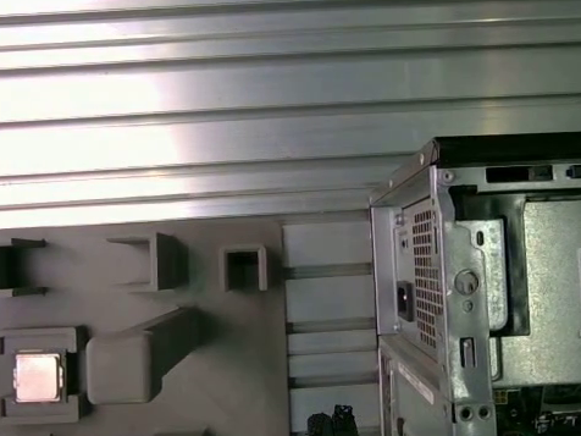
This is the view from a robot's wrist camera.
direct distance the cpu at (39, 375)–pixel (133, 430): 7.5 centimeters.
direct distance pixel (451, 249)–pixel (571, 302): 6.0 centimeters.
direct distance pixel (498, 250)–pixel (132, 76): 29.6 centimeters.
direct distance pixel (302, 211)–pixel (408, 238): 8.8 centimeters.
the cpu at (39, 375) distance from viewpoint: 33.1 centimeters.
